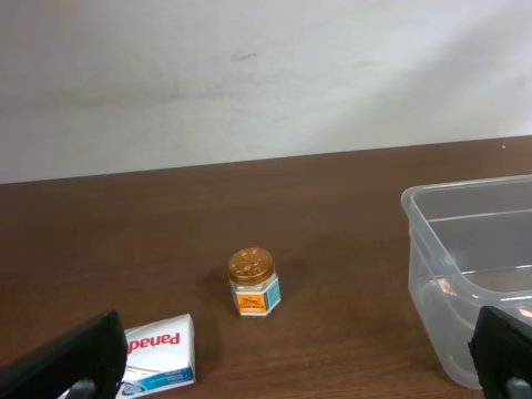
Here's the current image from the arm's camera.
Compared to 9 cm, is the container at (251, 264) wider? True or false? false
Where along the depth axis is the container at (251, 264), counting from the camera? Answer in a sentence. Measured from the camera, the container at (251, 264) is 30.5 cm away.
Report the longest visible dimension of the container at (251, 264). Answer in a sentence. The span of the container at (251, 264) along its longest direction is 5.8 cm.
